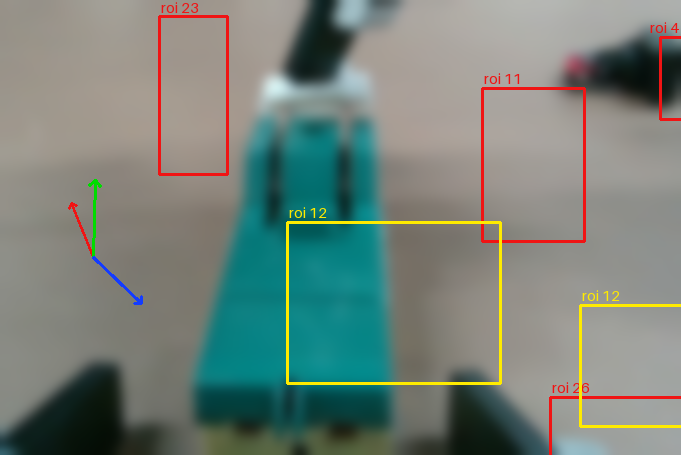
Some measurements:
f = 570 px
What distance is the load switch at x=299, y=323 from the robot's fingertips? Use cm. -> around 4.3 centimetres
